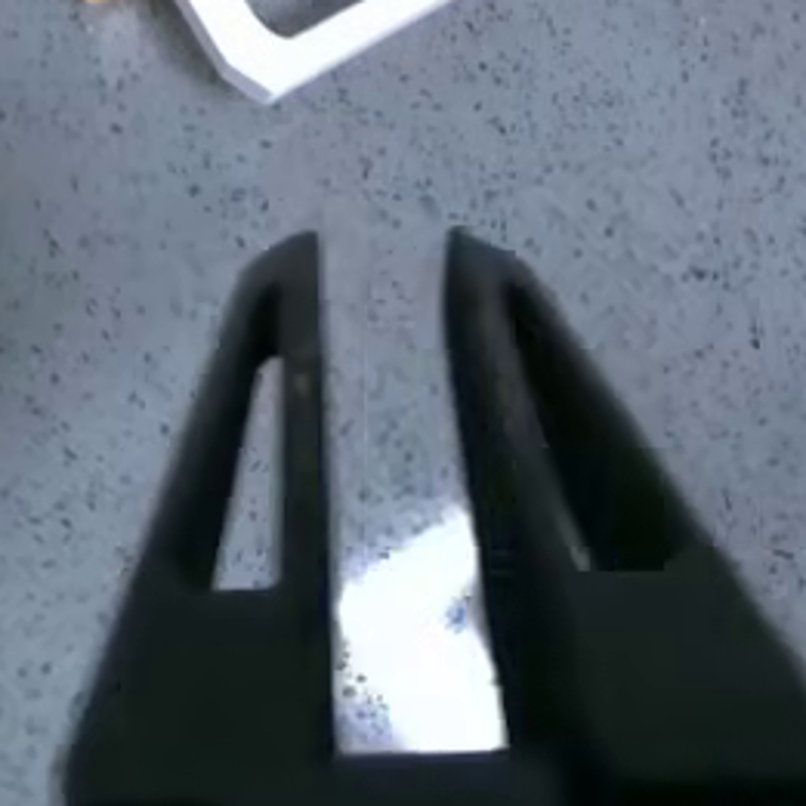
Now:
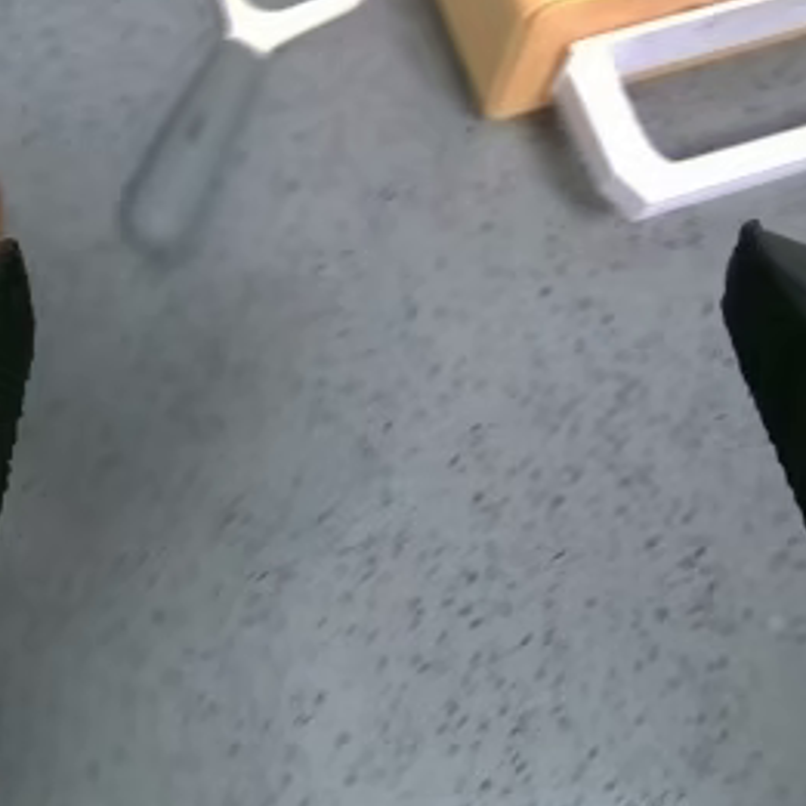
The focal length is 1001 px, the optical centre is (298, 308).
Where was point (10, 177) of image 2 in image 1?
out of view
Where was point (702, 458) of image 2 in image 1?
[381, 331]
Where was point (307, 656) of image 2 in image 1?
[23, 633]
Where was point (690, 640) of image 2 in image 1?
[393, 512]
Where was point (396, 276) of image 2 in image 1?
[27, 210]
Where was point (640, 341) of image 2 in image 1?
[302, 222]
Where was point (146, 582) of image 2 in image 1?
out of view
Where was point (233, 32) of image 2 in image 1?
out of view
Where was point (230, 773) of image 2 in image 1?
out of view
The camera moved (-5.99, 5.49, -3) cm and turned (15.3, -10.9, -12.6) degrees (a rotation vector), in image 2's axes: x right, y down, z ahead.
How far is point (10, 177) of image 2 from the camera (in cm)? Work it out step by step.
In image 1: out of view, so can't triangulate
Depth ≈ 36.5 cm
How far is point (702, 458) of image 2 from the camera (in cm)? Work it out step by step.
In image 1: (381, 331)
Lens distortion: small
Without the rotation = (381, 331) rotated by (-15.3, 10.9, 12.6) degrees = (548, 653)
Parallax in y = 653 - 458 = 195 px
Pixels from centre = 653 - 308 = 345 px
Depth = (focal length × move down - pixels from centre × move ahead) / parallax = (1001 × 5.49 - 345 × (-3)) / 195 = (5495.49 - (-1035)) / 195 = 6530.49 / 195 = 33.5 cm
